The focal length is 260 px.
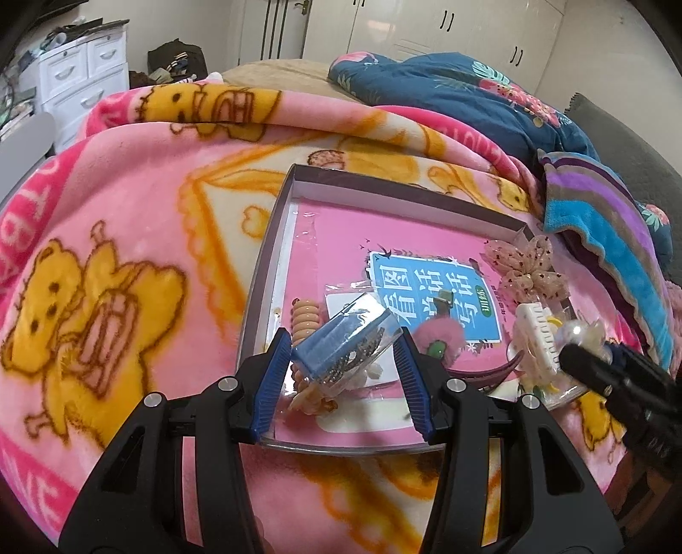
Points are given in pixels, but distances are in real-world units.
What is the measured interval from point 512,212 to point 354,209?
0.938ft

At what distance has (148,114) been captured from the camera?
0.236 metres

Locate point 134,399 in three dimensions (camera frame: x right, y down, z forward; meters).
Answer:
(-0.127, 0.078, 0.109)

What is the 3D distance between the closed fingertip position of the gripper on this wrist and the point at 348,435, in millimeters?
61

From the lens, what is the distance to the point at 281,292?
18.6 centimetres

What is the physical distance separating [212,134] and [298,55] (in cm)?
284.7

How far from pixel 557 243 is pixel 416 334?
373mm

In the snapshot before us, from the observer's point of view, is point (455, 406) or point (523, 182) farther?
point (523, 182)

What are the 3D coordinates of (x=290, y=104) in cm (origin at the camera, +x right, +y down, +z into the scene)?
(-6.7, -22.5, 29.7)

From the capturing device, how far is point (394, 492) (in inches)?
4.48

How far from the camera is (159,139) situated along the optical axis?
9.41 inches

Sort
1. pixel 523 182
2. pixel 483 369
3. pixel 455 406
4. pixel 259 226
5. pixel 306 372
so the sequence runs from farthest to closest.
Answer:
pixel 523 182 → pixel 259 226 → pixel 483 369 → pixel 306 372 → pixel 455 406

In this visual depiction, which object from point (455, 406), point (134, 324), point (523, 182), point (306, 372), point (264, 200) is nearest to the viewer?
point (455, 406)

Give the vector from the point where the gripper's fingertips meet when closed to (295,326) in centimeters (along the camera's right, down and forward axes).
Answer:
(-2.7, -0.1, 2.7)

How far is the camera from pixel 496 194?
378 mm

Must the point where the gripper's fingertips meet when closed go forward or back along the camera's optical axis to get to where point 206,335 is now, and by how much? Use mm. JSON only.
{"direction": "forward", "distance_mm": 24}

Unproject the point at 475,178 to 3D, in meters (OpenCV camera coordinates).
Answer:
(0.226, -0.156, 0.378)

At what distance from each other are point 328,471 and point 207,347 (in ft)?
0.352

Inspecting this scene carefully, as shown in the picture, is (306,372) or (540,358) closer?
(306,372)

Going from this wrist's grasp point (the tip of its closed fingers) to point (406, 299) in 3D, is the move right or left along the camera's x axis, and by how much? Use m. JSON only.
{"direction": "right", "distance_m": 0.052}

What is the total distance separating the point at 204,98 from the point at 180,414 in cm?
36.3

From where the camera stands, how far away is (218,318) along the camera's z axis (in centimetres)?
16.4

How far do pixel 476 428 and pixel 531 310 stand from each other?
0.578 ft

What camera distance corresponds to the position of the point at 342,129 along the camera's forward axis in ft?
1.115

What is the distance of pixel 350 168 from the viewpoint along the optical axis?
1.049 feet

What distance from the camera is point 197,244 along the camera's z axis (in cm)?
19.4

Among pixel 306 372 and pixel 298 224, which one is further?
pixel 298 224
